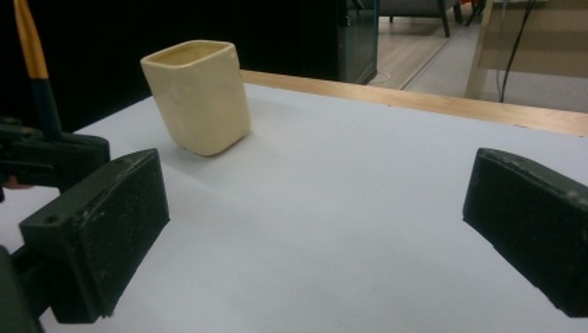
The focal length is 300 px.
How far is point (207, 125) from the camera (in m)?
0.328
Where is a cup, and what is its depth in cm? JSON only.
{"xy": [197, 95], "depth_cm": 30.5}
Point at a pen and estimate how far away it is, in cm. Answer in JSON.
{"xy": [32, 63], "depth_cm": 14.7}
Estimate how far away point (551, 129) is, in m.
0.353
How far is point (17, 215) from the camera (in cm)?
31.8
